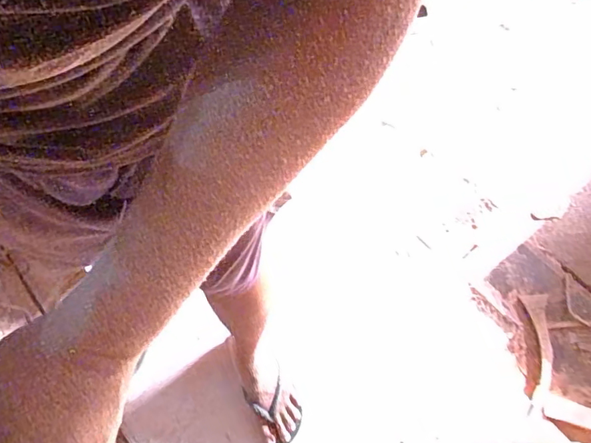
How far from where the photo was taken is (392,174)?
1337 millimetres

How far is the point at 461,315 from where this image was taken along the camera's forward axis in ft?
3.721

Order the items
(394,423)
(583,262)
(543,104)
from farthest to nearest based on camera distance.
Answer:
(543,104), (583,262), (394,423)

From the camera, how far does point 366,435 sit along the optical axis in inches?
39.64

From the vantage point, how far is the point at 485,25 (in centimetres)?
176.8

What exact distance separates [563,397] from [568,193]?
537 millimetres

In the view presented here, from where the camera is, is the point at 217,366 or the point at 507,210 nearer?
the point at 217,366

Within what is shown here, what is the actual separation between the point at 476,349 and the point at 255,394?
1.572 feet

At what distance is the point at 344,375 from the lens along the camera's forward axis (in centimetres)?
106.3

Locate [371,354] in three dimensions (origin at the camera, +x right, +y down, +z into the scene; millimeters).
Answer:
(164, 286, 1094)

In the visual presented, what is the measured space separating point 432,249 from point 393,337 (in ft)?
0.840

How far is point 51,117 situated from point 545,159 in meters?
1.334

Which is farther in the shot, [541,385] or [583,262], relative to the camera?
[583,262]

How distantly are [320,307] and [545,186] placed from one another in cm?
69.0

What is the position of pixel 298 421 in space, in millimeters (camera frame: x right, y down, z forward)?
(7, 399, 1016)

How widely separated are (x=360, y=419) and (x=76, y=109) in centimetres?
86.4

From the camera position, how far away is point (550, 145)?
4.614 feet

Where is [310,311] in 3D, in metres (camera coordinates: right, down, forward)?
(0.034, 0.202, 1.135)

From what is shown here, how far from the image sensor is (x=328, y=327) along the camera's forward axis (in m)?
1.116

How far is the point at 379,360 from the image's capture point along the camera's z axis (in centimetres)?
108.9

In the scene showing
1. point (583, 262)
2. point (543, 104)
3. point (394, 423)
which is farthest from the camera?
point (543, 104)

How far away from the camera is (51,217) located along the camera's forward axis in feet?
1.804

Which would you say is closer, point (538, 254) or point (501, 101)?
point (538, 254)
